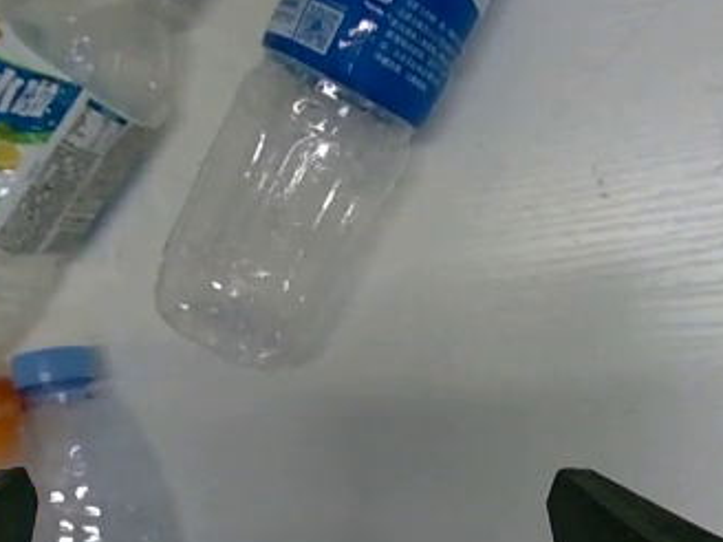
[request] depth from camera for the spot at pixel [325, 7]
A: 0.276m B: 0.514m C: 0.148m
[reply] A
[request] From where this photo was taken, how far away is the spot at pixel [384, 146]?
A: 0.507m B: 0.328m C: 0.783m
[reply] B
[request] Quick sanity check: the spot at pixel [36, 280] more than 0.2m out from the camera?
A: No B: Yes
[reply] B
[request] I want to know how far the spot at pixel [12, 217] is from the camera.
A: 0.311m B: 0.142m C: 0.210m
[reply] A
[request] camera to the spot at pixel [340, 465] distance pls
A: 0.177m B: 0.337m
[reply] B
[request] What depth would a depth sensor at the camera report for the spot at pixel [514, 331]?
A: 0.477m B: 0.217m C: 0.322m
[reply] C
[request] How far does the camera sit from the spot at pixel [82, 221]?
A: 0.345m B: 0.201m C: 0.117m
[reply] A
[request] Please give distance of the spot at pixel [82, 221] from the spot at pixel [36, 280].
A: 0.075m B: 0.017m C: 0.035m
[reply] C
